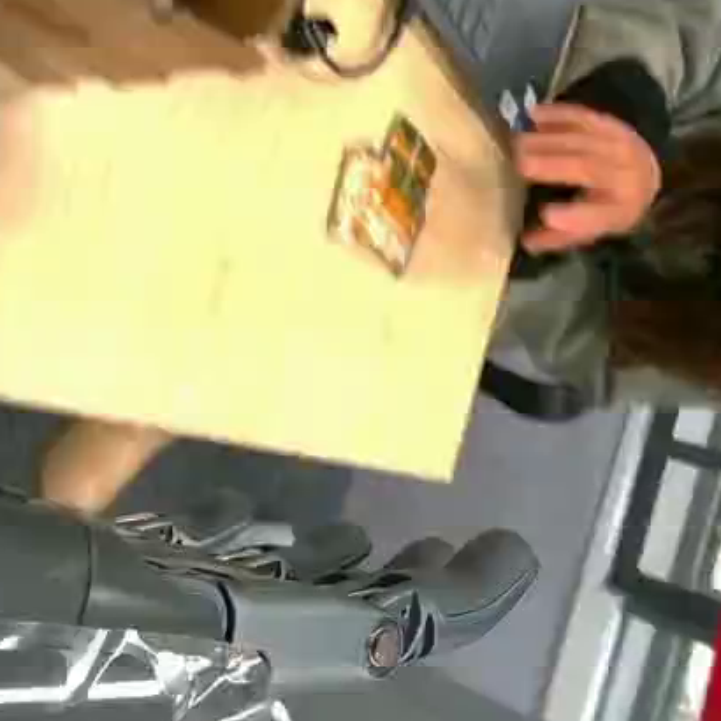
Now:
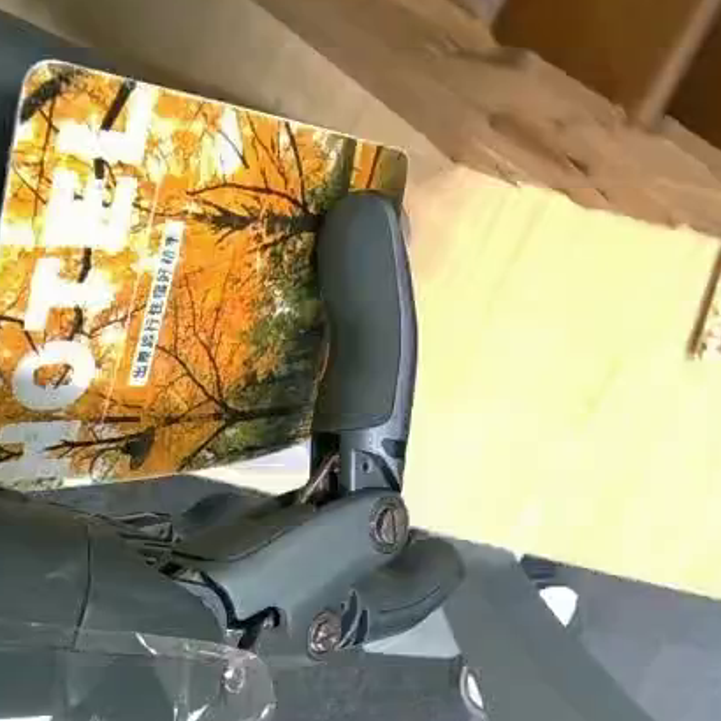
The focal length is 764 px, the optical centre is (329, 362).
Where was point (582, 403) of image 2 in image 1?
[207, 292]
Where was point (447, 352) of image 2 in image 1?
[70, 248]
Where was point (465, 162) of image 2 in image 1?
[43, 84]
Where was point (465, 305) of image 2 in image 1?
[76, 206]
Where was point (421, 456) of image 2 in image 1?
[68, 341]
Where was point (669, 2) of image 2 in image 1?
out of view
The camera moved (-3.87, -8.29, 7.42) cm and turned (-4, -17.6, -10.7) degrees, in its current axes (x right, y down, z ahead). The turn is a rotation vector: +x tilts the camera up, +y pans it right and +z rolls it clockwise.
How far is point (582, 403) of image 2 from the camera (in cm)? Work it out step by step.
In image 1: (207, 292)
Lens distortion: small
Corrected for the turn = (207, 292) rotated by (4, 17.6, 10.7) degrees = (463, 238)
Shift in y = 238 - 403 = -165 px
Pixels from centre = 238 - 362 = -124 px
Depth = (focal length * move down - pixels from centre * move ahead) / shift = (764 * (-8.29) - (-124) * 7.42) / (-165) = (-6333.56 - (-920.08)) / (-165) = -5413.48 / (-165) = 32.8 cm
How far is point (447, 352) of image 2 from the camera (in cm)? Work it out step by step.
In image 1: (70, 248)
Lens distortion: small
Corrected for the turn = (70, 248) rotated by (4, 17.6, 10.7) degrees = (340, 176)
Shift in y = 176 - 352 = -176 px
Pixels from centre = 176 - 362 = -186 px
Depth = (focal length * move down - pixels from centre * move ahead) / shift = (764 * (-8.29) - (-186) * 7.42) / (-176) = (-6333.56 - (-1380.12)) / (-176) = -4953.44 / (-176) = 28.1 cm
